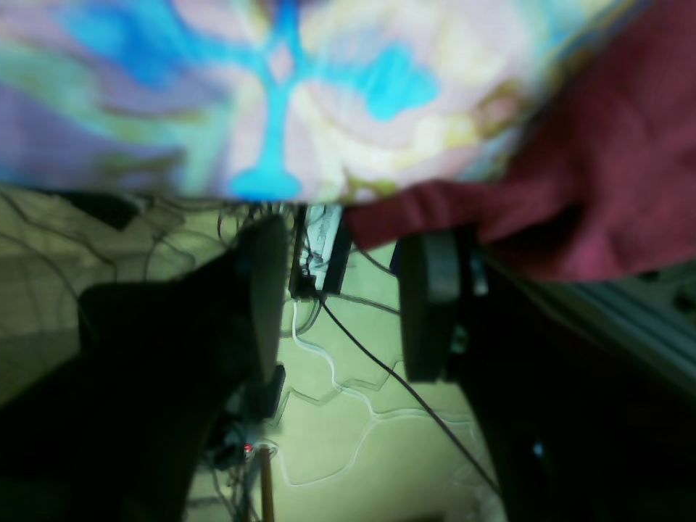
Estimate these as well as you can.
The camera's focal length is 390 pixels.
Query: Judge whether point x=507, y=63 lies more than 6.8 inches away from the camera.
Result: No.
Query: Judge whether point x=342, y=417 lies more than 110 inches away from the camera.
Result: No.
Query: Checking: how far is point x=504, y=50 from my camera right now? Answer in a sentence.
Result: Its depth is about 3.0 inches.
